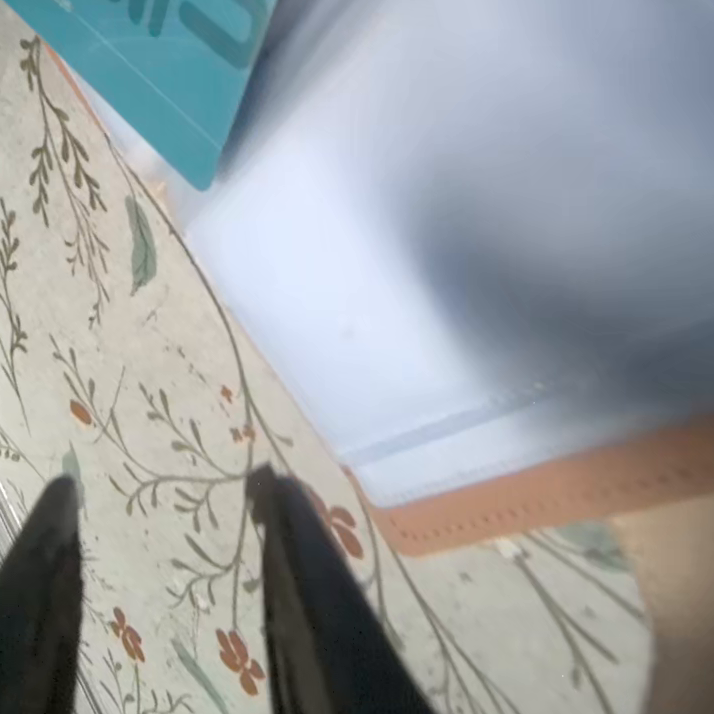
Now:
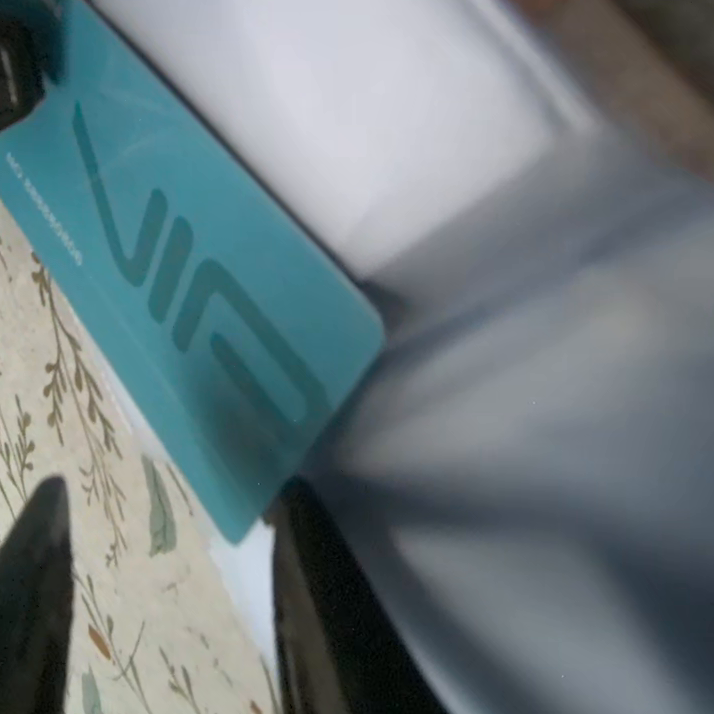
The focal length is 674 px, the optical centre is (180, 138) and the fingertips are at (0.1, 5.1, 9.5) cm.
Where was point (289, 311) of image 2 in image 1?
out of view
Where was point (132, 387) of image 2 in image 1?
[118, 104]
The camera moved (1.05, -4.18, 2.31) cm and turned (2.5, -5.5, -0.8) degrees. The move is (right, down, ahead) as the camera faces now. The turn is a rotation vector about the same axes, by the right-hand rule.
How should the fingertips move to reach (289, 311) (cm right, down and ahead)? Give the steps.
Same point in image 1: out of view, so can't triangulate
Depth by eye ≈ 8.8 cm
Right of the camera ≈ 1.4 cm
Down from the camera ≈ 2.1 cm
Offset = (right, down, depth) − fingertips = (1.4, 2.1, 8.8) − (0.1, 5.1, 9.5) = (1.3, -3.0, -0.7) cm
Between the fingers? no
